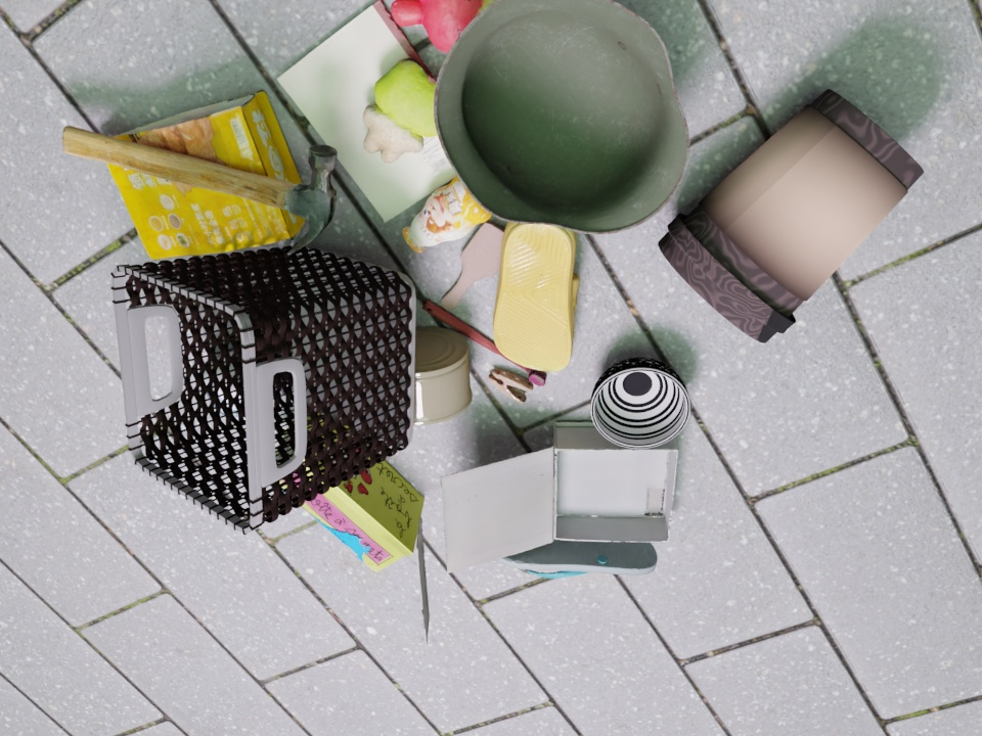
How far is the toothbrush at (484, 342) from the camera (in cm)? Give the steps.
Edge pixels: (422, 304), (546, 383)
Real size parallel to the image plane ≈ 18.8 cm
Apparent size = √((546 − 422)² + (383 − 304)²) = 147 px
Focal length ≈ 940 px
Distance = focal length × real size / apparent size = 940 × 18.8 / 147 = 120.2 cm
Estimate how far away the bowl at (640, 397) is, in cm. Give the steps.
Edge pixels: (590, 402), (689, 402)
Real size parallel to the image plane ≈ 12.5 cm
Apparent size = 689 − 590 = 99 px
Distance = focal length × real size / apparent size = 940 × 12.5 / 99 = 118.7 cm
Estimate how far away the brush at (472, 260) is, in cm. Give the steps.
Edge pixels: (490, 222), (452, 309)
Real size parallel to the image plane ≈ 11.7 cm
Apparent size = √((490 − 452)² + (309 − 222)²) = 95 px
Distance = focal length × real size / apparent size = 940 × 11.7 / 95 = 115.8 cm
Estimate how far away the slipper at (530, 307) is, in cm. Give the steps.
Edge pixels: (540, 223), (528, 369)
Real size parallel to the image plane ≈ 17.5 cm
Apparent size = √((540 − 528)² + (369 − 223)²) = 146 px
Distance = focal length × real size / apparent size = 940 × 17.5 / 146 = 112.7 cm
